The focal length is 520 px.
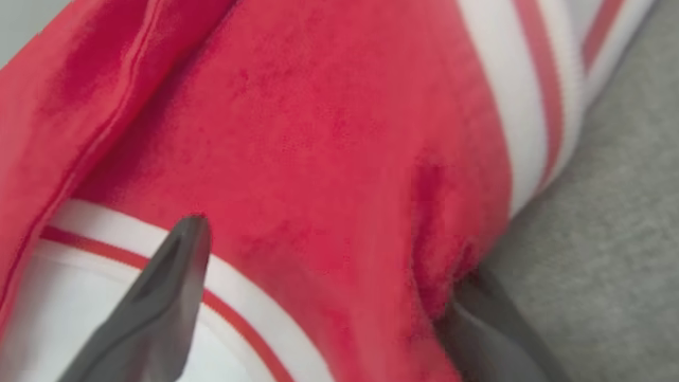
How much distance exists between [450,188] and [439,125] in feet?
0.033

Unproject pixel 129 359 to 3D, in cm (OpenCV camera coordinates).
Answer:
(-2.8, 2.3, 7.1)

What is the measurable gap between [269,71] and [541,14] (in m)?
0.058

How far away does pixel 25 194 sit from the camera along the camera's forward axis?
0.405 feet

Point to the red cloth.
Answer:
(309, 111)

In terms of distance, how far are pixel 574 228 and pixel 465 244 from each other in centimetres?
1.7

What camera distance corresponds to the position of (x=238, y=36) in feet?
0.391

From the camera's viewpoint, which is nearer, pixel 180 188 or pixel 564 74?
pixel 564 74

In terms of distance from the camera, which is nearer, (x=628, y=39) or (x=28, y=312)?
(x=628, y=39)

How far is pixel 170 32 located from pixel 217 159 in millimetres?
34

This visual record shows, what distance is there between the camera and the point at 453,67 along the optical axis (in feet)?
0.273

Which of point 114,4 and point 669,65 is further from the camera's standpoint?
point 114,4

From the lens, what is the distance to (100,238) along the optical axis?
130 mm

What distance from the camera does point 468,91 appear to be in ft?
0.266

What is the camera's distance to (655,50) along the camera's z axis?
0.083 meters

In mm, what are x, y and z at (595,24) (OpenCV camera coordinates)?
(41, -27, 84)

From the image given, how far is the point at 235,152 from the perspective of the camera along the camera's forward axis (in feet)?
0.379

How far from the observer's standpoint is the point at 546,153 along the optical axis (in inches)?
3.22
